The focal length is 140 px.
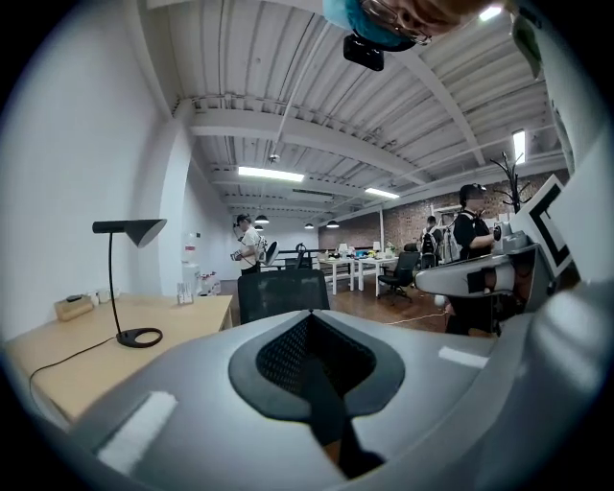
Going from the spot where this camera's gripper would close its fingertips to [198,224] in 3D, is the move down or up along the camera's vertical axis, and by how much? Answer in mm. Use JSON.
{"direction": "up", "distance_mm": 394}

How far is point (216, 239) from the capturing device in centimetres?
371.7

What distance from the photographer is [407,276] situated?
90.32 inches

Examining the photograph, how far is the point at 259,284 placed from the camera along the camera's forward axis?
721 millimetres

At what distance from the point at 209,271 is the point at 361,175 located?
15.179 ft

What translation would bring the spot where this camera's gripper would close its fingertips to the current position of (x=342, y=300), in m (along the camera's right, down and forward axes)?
(0.674, 1.086, 2.526)

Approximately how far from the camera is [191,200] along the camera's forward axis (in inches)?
85.43

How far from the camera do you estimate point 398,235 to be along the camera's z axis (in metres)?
4.470

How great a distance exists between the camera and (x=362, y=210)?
5404mm

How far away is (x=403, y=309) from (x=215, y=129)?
12.422 feet

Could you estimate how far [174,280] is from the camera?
4.038ft

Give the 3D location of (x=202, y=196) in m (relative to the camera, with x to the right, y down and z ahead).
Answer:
(-2.268, -0.990, 2.674)

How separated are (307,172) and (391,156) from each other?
2.021 metres

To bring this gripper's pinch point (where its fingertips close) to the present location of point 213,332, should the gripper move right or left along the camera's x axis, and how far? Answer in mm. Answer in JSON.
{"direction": "left", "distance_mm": 404}

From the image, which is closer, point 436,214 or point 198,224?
point 198,224

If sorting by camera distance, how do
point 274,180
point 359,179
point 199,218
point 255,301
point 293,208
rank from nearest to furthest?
point 255,301 < point 199,218 < point 274,180 < point 359,179 < point 293,208

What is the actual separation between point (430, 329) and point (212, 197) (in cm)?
501.3

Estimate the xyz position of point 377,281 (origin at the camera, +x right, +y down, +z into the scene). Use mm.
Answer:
(1417, 809, 2718)

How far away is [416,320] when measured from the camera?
1589 millimetres

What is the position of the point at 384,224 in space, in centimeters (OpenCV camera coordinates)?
(282.0, -61.9, 495.6)

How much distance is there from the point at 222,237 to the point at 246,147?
3.032 m

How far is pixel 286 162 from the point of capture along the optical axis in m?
2.995

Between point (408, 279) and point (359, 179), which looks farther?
point (359, 179)

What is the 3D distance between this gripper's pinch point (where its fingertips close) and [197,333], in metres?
0.671

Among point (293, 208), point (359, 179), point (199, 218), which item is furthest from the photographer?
point (293, 208)

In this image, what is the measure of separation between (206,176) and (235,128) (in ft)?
5.707

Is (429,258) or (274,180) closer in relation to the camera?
(429,258)
